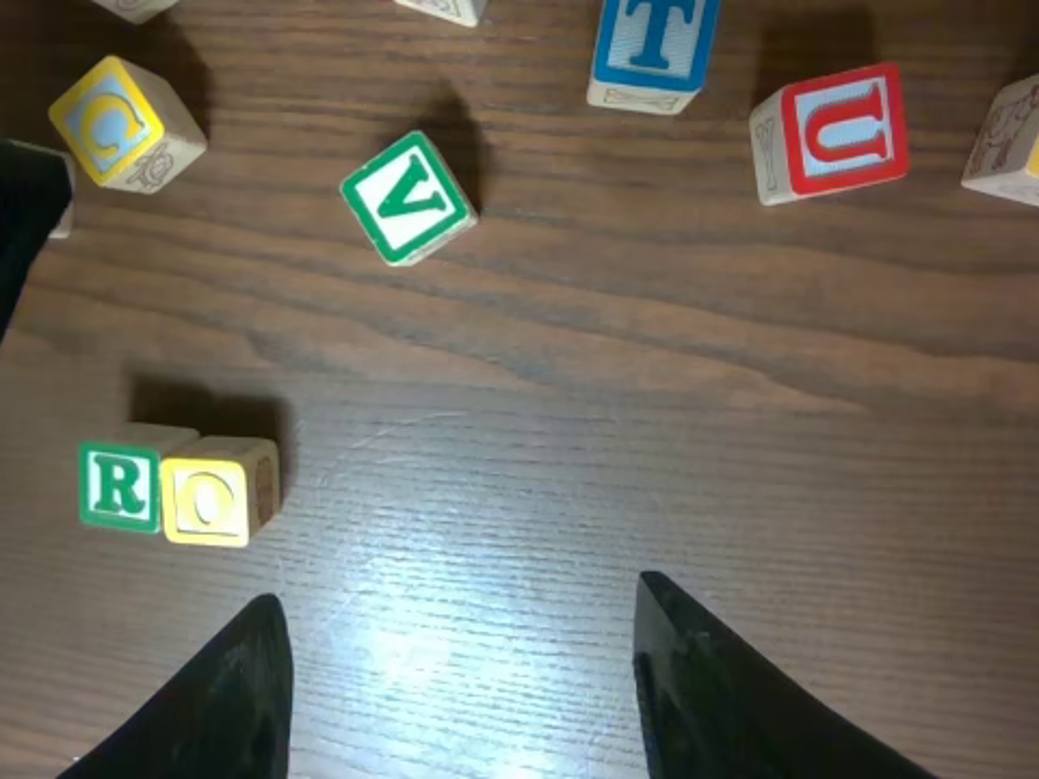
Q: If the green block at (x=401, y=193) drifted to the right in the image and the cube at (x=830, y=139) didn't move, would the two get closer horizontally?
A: Yes.
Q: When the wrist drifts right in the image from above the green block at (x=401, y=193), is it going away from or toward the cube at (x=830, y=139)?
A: Toward.
